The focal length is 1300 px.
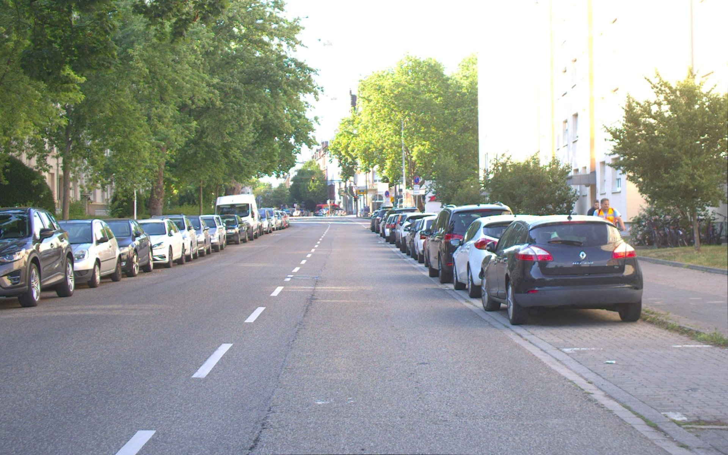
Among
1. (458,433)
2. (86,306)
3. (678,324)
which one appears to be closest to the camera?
(458,433)

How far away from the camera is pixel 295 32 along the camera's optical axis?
73.1 meters

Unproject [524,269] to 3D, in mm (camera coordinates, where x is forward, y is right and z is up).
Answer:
(17494, 2193, -623)

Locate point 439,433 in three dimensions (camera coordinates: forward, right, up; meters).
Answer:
(9.12, 0.55, -1.47)

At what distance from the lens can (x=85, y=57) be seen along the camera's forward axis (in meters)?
28.1

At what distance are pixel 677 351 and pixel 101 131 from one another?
3536cm

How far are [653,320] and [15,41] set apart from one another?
23150mm

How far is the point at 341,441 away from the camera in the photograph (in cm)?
888

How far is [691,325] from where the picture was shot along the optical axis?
54.3 feet

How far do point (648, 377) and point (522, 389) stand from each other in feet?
4.70

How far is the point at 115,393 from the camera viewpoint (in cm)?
1089

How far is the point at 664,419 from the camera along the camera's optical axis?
9.68 metres

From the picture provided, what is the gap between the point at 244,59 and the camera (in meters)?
75.9

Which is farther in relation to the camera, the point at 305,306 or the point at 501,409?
the point at 305,306

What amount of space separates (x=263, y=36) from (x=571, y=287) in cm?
5512

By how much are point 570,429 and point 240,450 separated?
2457mm

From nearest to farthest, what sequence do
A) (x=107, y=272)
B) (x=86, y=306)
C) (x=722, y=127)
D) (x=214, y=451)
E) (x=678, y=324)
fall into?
(x=214, y=451) < (x=678, y=324) < (x=86, y=306) < (x=107, y=272) < (x=722, y=127)

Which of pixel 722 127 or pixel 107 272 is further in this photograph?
pixel 722 127

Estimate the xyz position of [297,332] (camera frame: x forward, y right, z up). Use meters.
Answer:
(16.71, -0.83, -1.40)

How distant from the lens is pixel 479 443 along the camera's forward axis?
8.74 m

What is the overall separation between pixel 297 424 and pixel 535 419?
1.78 meters

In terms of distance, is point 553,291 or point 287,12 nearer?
point 553,291

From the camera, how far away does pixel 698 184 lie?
3312 centimetres
